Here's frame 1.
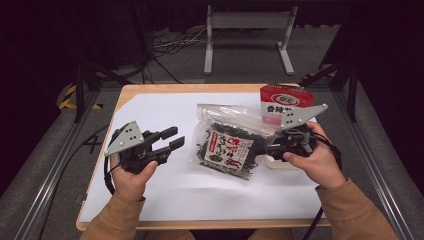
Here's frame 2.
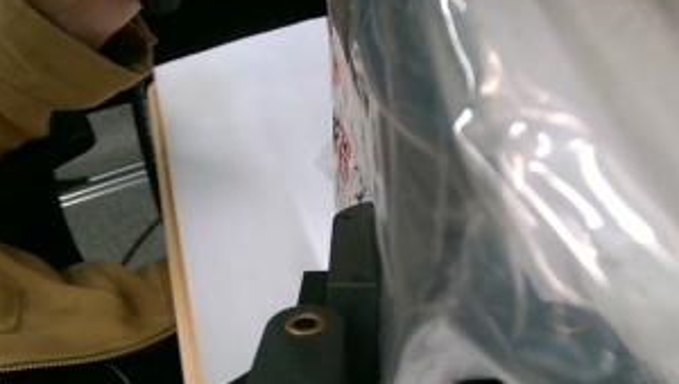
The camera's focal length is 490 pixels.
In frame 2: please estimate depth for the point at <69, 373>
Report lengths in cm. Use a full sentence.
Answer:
The estimated depth of the point at <69, 373> from the camera is 33.7 centimetres.
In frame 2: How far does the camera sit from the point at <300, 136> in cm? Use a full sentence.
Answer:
The point at <300, 136> appears at a camera distance of 43.7 centimetres.
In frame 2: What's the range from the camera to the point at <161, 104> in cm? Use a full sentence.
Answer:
Seen from the camera, the point at <161, 104> lies at a depth of 50.4 centimetres.
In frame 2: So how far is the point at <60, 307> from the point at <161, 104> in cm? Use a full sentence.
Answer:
Measured point to point, the point at <60, 307> and the point at <161, 104> are 21.8 centimetres apart.
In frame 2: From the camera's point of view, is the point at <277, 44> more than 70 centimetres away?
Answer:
No.
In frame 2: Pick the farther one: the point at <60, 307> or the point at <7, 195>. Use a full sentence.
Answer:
Of the point at <60, 307> and the point at <7, 195>, the one farther from the camera is the point at <7, 195>.
